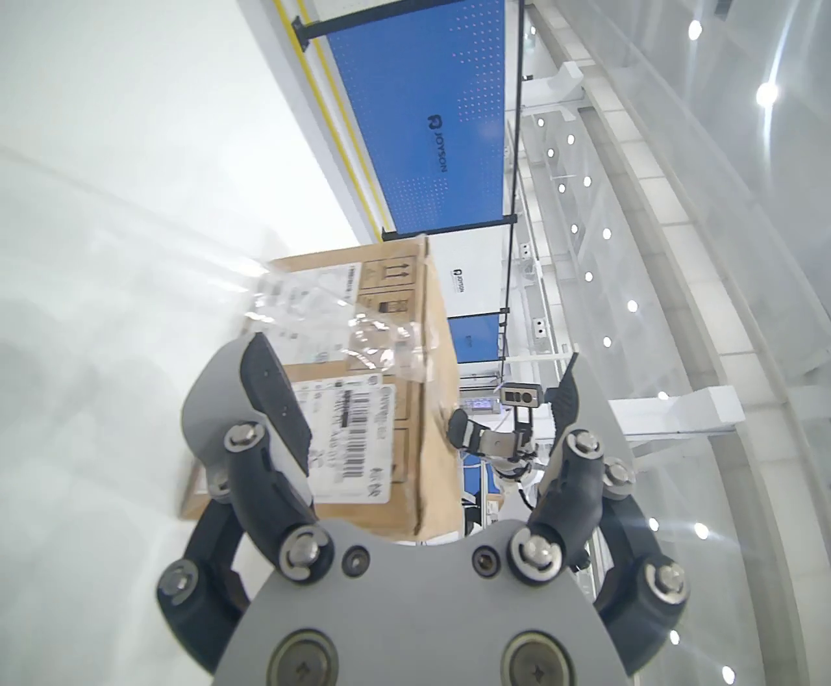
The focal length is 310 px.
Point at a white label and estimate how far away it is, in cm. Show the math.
Position in the image: (350, 413)
Edges: (342, 377), (355, 503)
Span in the image = √((355 − 342)² + (503 − 377)²) = 127 px
Physical span ≈ 8.3 cm
Distance from the camera = focal length × physical span / span in the image = 310 × 8.3 / 127 = 20.3 cm
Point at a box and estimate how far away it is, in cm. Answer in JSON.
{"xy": [396, 282], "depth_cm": 25.9}
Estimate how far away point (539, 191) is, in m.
7.07
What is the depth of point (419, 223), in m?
2.56
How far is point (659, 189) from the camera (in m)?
5.38
